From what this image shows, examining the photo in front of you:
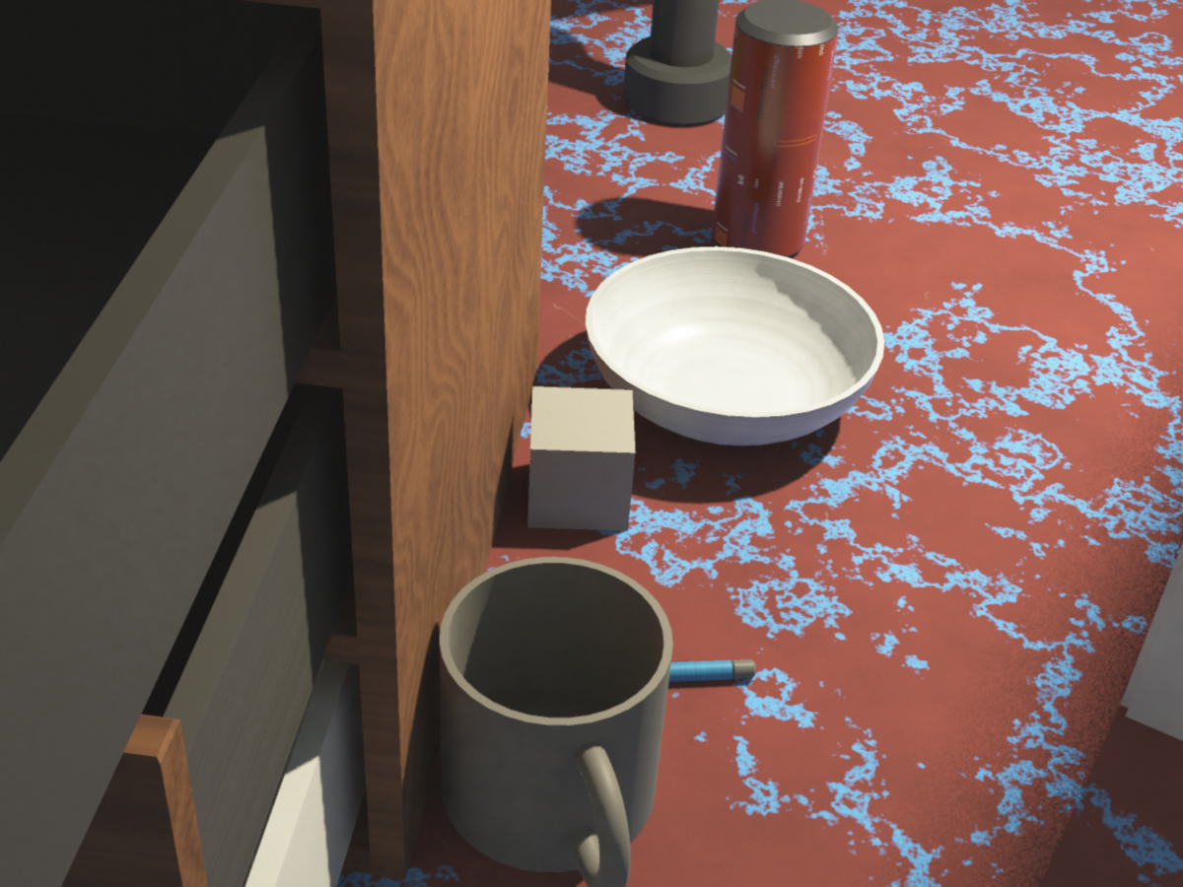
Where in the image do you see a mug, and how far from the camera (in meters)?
(553, 668), 0.591 meters

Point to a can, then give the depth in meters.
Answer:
(773,125), 0.813 meters

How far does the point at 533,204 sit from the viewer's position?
68.2 centimetres

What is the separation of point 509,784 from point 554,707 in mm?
82

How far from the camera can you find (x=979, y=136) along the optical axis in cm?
100.3

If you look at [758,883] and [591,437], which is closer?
[758,883]

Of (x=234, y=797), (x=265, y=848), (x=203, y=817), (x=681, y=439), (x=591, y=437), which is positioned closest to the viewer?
(x=203, y=817)

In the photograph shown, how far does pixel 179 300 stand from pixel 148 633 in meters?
0.065

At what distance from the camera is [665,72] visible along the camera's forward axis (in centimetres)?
97.2

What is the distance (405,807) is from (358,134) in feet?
0.822

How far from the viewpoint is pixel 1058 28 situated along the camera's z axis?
3.756 feet

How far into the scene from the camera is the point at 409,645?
49.2 cm

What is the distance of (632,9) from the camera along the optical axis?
113.1 cm

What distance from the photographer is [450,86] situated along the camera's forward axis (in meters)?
0.448

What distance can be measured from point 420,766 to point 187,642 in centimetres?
11.7

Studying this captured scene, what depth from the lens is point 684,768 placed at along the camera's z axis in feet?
1.920

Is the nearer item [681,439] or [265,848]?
[265,848]

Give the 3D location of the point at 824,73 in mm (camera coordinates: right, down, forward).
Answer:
(120, -190, 804)

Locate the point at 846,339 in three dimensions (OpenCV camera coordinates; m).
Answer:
(0.126, -0.051, 0.771)
